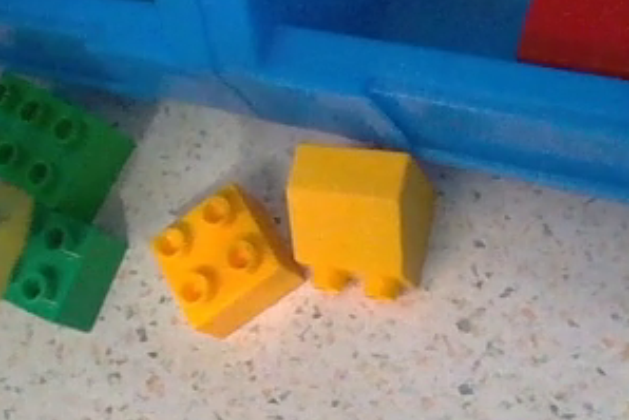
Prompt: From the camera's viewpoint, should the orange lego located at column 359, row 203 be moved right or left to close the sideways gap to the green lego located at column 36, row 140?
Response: left

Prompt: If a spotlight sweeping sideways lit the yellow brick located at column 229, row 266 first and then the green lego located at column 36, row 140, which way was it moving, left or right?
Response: left

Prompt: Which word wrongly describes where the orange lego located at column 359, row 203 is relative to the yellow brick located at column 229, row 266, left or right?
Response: left

